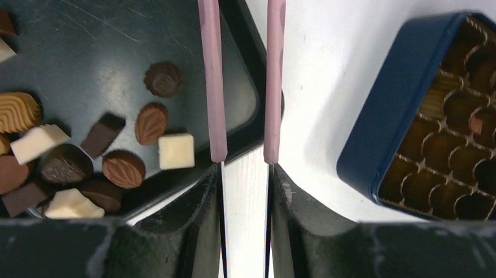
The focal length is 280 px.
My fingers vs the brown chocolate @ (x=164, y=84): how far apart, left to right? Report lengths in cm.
To be in line with the brown chocolate @ (x=164, y=84), the fingertips should slide 6.2cm to the left.
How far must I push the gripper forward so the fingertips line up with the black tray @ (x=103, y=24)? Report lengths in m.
Depth-wise, along the approach, the black tray @ (x=103, y=24) lies in front of the fingers by 0.110m.
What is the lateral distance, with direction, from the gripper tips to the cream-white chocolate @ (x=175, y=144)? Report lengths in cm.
Compared with the fingertips, the cream-white chocolate @ (x=175, y=144) sits off to the side by 5.7cm to the left.
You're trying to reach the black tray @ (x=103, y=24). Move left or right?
Relative to the end effector, the black tray @ (x=103, y=24) falls on the left.
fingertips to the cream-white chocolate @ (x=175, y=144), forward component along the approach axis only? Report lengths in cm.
Along where the gripper points, the separation between its tips and the cream-white chocolate @ (x=175, y=144) is 5.3cm.
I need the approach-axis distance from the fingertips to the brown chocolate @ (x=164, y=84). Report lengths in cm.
The gripper's remaining advance to be level with the brown chocolate @ (x=164, y=84) is 8.0cm.
